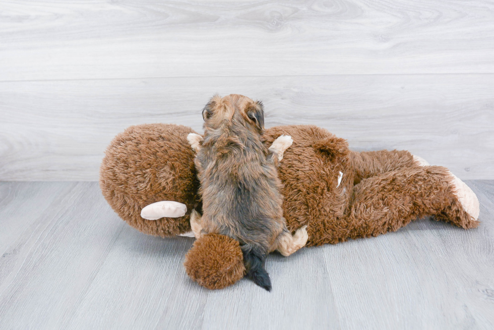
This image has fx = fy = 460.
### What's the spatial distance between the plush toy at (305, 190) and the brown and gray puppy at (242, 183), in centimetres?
Approx. 10.9 cm

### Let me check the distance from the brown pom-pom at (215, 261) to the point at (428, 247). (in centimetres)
Approx. 32.6 cm

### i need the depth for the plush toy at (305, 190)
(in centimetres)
Approx. 67.6 cm

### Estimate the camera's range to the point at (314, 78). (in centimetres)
Approx. 81.1 cm

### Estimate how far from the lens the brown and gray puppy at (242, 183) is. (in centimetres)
Approx. 62.1 cm

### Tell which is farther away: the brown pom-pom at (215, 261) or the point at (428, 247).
The point at (428, 247)

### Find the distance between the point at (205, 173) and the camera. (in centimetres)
Approx. 64.6 cm

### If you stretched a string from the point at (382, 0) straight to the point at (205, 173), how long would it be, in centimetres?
Approx. 42.0 cm

